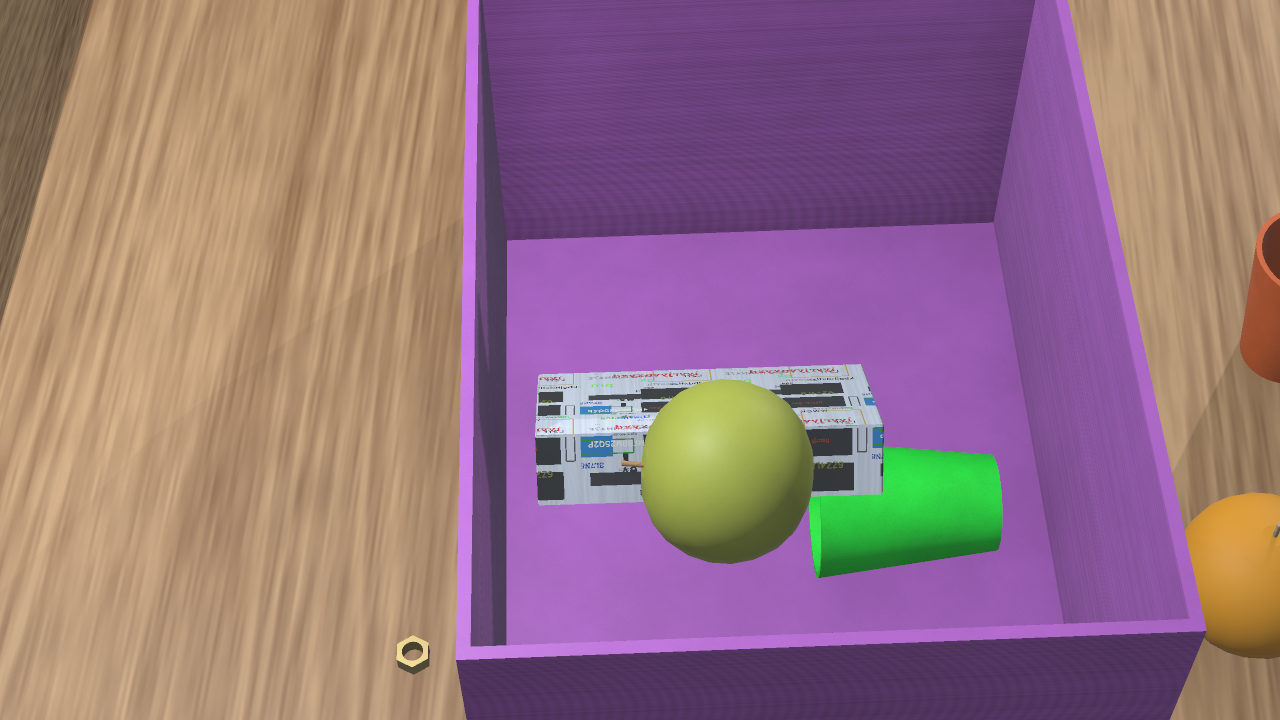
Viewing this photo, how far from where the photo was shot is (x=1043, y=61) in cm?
109.0

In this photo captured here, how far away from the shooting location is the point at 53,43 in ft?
7.366

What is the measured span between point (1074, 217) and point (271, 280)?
47.6 centimetres

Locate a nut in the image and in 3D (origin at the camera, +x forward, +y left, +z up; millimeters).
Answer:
[409,646], at (1088, 119, -148)

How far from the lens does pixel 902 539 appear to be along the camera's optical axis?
1.067m

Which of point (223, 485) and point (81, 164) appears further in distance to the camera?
point (81, 164)

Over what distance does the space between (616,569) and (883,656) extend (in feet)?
0.939

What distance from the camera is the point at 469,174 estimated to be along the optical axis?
0.991 metres

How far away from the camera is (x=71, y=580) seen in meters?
1.119

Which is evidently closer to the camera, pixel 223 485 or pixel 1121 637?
pixel 1121 637

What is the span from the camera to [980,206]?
1.239 m

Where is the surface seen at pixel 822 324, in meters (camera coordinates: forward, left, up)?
(1.208, -0.104, 0.020)

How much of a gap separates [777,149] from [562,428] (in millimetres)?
261

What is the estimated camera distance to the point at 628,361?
1195mm

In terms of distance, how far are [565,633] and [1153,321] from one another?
389mm

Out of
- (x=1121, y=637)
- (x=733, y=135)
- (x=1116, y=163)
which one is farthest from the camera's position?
(x=1116, y=163)

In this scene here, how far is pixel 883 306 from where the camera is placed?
1.215 meters

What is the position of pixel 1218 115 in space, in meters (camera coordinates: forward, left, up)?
(1.303, -0.357, 0.151)
